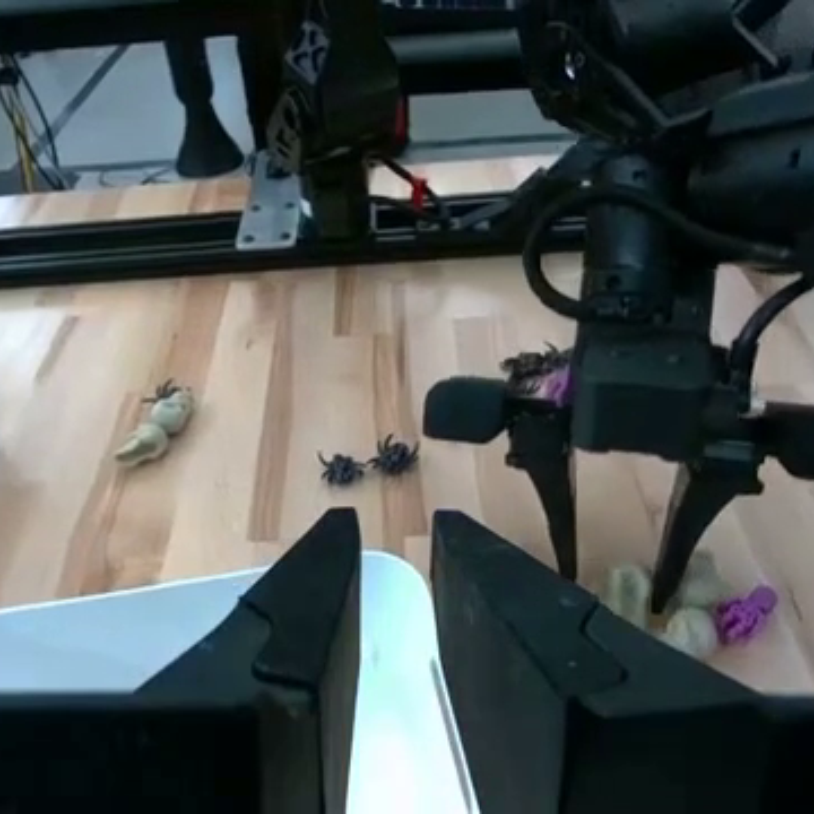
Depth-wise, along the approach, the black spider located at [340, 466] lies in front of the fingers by 30 centimeters.
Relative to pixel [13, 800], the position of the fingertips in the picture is higher.
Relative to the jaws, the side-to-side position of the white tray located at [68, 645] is 12 centimeters to the left.
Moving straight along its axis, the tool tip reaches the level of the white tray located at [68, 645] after 16 centimeters.
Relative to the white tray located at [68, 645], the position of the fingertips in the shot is higher.
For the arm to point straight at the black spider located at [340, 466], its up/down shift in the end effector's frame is 12 centimeters down.
